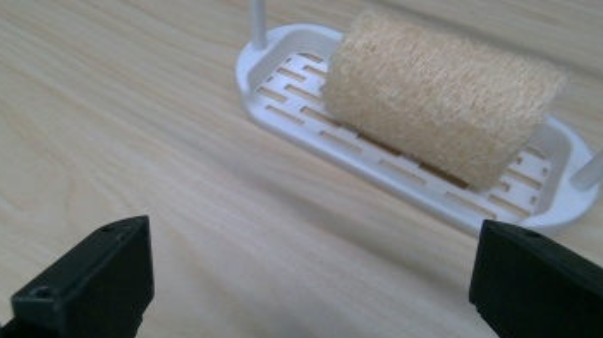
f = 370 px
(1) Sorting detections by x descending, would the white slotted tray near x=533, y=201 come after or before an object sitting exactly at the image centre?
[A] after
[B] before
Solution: B
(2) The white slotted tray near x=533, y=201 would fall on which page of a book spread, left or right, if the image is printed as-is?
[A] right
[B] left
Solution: A
